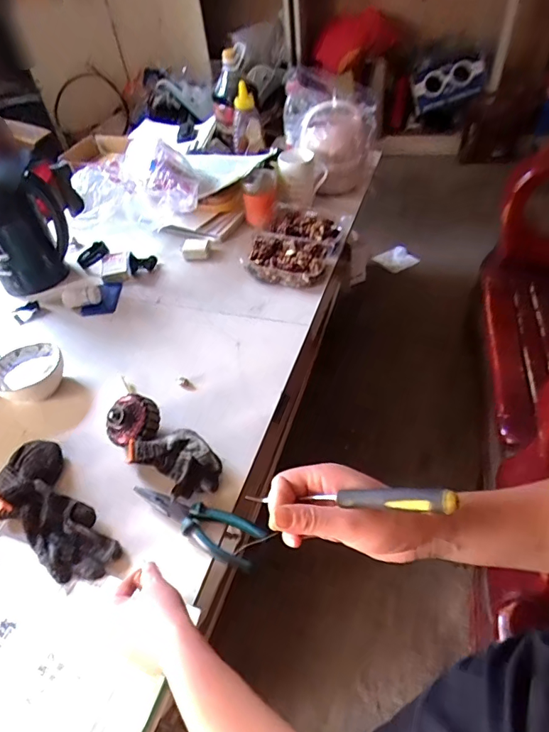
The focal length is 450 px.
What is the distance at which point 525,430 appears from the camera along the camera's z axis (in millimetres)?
740

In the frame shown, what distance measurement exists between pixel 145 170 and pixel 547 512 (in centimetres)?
92.5

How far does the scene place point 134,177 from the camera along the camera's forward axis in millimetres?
950

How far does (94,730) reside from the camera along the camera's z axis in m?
0.415

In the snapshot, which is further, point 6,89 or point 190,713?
point 6,89

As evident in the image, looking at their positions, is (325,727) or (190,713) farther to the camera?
(325,727)

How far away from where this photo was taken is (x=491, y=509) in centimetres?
36.2

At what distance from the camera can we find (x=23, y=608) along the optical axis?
49.6 cm

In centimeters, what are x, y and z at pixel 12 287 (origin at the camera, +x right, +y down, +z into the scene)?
(-52.7, -15.8, 90.6)

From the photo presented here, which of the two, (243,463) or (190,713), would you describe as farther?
(243,463)

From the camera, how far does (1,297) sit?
0.952 meters

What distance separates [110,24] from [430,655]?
2289mm

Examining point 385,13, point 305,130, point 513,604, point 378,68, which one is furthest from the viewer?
point 378,68

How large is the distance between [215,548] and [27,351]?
1.549ft

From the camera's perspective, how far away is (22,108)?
1708mm

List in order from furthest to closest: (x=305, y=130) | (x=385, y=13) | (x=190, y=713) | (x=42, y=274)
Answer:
(x=385, y=13), (x=305, y=130), (x=42, y=274), (x=190, y=713)

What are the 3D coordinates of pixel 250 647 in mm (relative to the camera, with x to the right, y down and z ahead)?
(-44, 507, 806)

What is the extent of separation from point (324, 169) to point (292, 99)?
0.542 ft

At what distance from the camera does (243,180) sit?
0.983 metres

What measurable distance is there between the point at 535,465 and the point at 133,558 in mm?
625

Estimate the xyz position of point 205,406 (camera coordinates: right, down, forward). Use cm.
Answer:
(-10.9, 6.4, 71.3)

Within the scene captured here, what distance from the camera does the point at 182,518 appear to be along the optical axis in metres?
0.570
